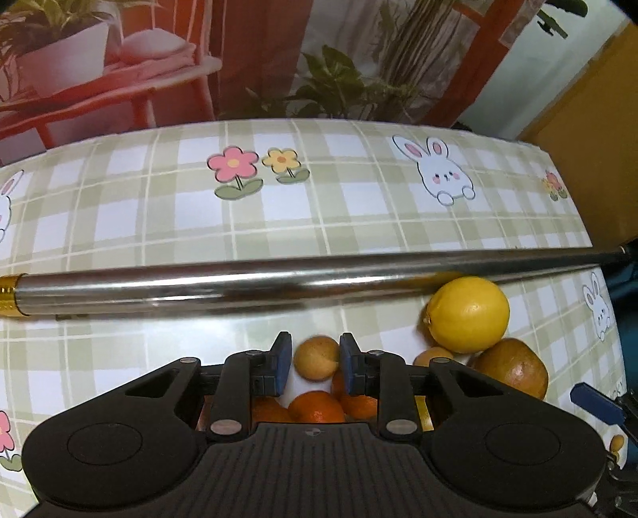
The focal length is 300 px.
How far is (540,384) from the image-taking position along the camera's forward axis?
0.147 metres

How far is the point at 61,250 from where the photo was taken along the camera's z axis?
0.539 feet

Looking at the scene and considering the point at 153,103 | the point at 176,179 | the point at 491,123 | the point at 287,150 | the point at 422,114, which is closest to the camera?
the point at 176,179

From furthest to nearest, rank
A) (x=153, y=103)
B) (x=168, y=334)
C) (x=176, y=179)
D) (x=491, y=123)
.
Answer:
(x=491, y=123) > (x=153, y=103) > (x=176, y=179) > (x=168, y=334)

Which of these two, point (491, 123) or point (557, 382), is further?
point (491, 123)

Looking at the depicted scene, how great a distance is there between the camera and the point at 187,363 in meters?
0.090

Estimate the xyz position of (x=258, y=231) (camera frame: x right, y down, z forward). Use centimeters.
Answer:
(-3.8, -2.6, 20.5)

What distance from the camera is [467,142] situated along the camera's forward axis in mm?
309

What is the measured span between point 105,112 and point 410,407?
0.481m

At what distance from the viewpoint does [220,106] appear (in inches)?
15.42

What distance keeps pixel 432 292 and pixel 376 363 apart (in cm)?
13.3

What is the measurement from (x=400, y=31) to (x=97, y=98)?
0.446 meters

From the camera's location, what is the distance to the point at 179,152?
0.216 metres

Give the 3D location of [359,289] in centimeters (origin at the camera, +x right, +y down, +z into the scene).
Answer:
(2.8, 1.3, 18.5)

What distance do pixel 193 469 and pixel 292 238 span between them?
6.86 inches

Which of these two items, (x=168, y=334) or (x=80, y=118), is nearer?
(x=168, y=334)

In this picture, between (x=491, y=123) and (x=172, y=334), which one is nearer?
(x=172, y=334)

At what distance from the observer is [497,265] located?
212mm

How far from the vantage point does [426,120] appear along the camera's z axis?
507 millimetres

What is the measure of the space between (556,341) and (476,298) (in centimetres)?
18.2

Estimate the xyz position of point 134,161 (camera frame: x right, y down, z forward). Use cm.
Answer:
(-14.9, -9.0, 20.5)

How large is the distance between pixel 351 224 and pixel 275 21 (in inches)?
11.85

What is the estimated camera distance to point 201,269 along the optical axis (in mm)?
162
